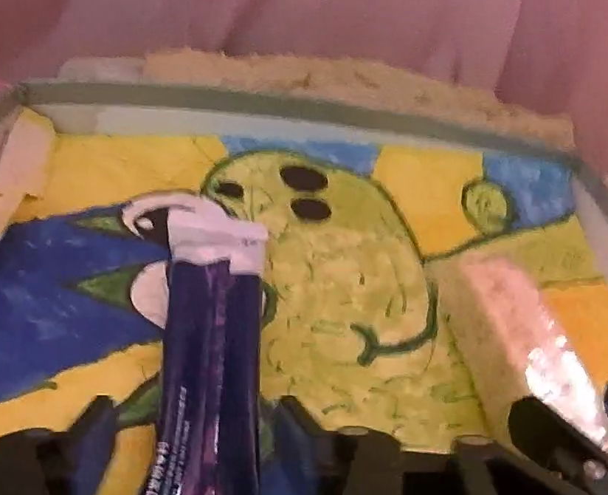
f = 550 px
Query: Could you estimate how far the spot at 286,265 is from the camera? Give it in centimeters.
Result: Approximately 24.2 cm.
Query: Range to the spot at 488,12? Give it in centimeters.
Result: It's 42.3 cm away.
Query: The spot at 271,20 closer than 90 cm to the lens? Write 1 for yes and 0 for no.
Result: 1
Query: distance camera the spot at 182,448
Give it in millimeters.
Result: It's roughly 156 mm from the lens.
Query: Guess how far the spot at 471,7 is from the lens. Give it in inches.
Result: Maybe 16.6 in.
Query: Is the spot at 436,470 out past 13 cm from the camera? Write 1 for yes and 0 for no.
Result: 0
